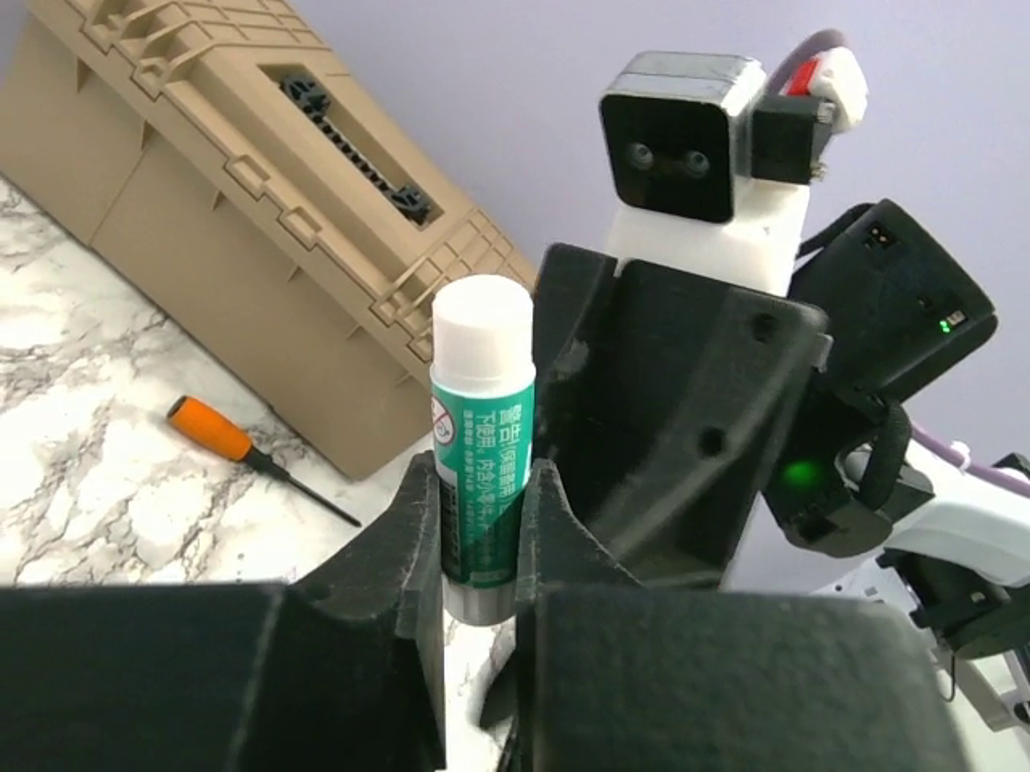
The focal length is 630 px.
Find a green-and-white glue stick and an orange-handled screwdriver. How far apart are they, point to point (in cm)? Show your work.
Green-and-white glue stick: pixel (483, 433), depth ≈ 11.5 cm
Orange-handled screwdriver: pixel (218, 431), depth ≈ 49.4 cm
Difference in the image plane ≈ 23.2 cm
Depth difference = 49.4 - 11.5 = 37.9 cm
Distance = √(difference in the image plane² + depth difference²) = √(23.2² + 37.9²) = 44.4 cm
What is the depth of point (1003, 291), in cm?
63.3
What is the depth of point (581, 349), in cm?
19.1
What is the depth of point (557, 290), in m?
0.19
